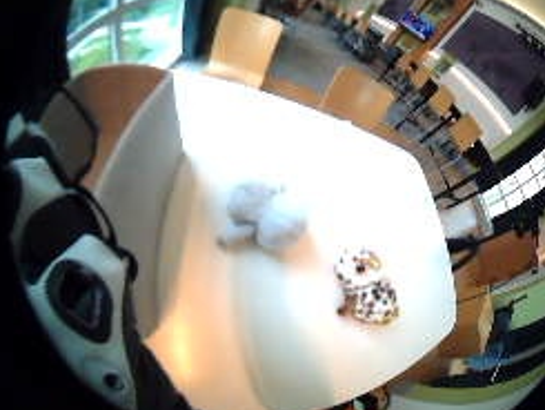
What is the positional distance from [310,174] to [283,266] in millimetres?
217

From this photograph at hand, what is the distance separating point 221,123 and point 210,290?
359 millimetres

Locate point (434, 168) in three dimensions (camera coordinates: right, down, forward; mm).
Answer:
(2453, -561, 1774)

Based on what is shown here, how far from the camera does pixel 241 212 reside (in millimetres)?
263

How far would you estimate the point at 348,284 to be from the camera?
0.266 metres

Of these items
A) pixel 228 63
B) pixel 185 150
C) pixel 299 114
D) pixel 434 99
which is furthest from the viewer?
pixel 434 99

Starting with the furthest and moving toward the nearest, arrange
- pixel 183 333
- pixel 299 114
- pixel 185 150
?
pixel 299 114
pixel 185 150
pixel 183 333

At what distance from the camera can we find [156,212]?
24.1 centimetres

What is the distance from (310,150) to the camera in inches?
16.48

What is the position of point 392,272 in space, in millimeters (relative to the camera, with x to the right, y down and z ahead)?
(289, 174, 331)

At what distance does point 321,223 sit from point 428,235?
1.423 ft

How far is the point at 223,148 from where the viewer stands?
0.357 metres

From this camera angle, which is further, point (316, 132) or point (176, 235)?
point (316, 132)

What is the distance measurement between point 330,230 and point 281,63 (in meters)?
2.514

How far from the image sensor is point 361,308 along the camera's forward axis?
0.788 feet

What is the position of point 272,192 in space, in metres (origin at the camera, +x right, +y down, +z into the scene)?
(0.000, -0.019, 0.267)

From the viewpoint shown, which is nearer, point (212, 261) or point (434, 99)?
point (212, 261)

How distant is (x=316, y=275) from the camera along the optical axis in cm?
29.7

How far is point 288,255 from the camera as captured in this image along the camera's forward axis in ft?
0.990

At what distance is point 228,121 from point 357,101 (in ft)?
2.345

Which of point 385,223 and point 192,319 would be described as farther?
point 385,223

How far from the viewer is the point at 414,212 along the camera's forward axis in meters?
0.438

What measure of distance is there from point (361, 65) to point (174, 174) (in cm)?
437.5
